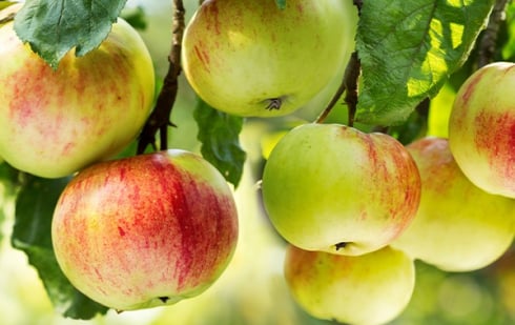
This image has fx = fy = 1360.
(1) Of the apple at (144,229) and the green leaf at (42,246), which one is farther from the camera?
Options: the apple | the green leaf
Solution: the green leaf
(2) depth from camera for pixel (118,98)
Options: 0.28 meters | 1.09 meters | 0.14 meters | 0.55 meters
Solution: 0.55 meters
(3) How far is the apple at (144,229) located from the green leaf at (42,246)?
Options: 0.11 meters | 0.07 meters
Solution: 0.11 meters
(4) Pixel (129,52) to pixel (78,23), how far?
Options: 0.09 meters | 0.05 meters
Solution: 0.05 meters
(5) Report the depth value at pixel (129,52).
Options: 0.27 meters | 0.56 meters
Solution: 0.56 meters
